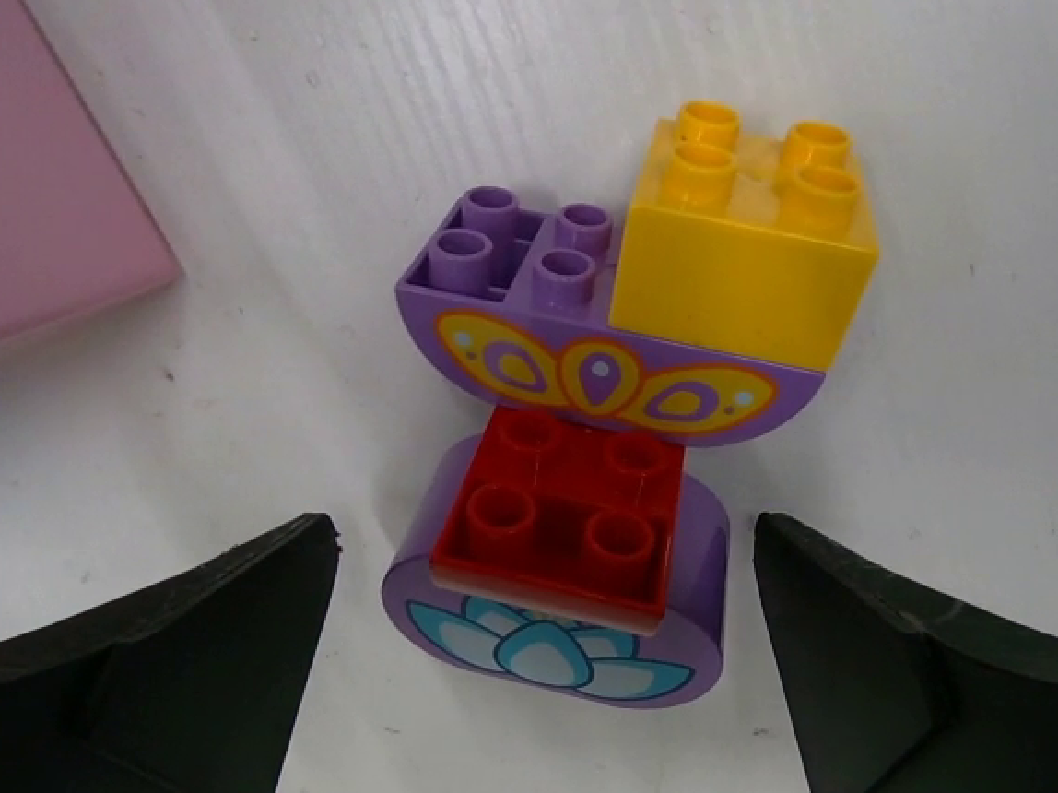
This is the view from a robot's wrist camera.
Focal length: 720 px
<question>Which half of the photo would you search to find the part of the pink tray at 69,242, right or left?
[1] right
[2] left</question>
<answer>[2] left</answer>
<question>If we cropped this photo down to only its left half, would the yellow brick at 749,257 still be in it?
[1] yes
[2] no</question>
<answer>[2] no</answer>
